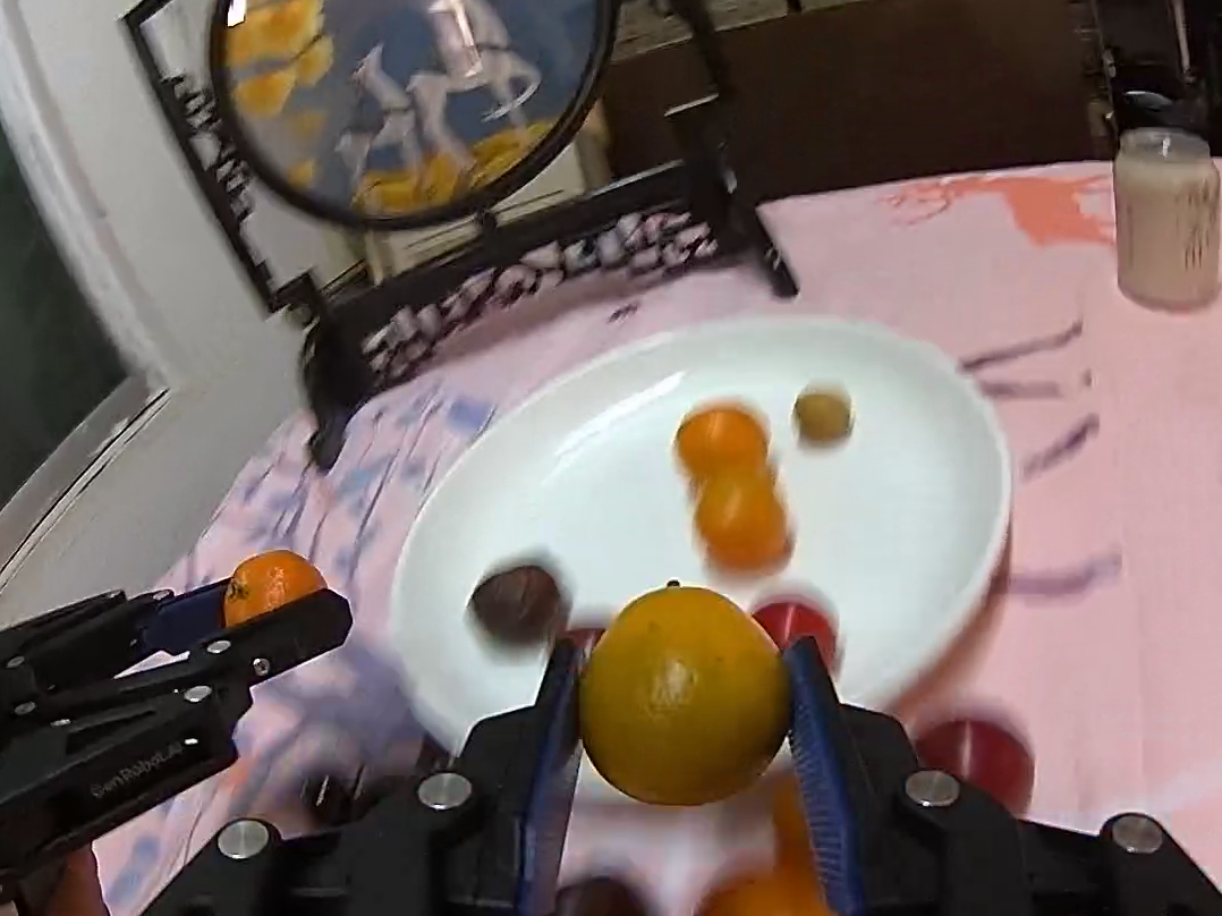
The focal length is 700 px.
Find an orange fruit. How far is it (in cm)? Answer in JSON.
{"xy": [685, 685], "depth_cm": 10.4}
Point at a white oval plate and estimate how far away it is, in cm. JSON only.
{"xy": [899, 516], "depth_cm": 26.1}
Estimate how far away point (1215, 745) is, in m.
0.149
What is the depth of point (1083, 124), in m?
0.849
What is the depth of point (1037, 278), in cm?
37.0
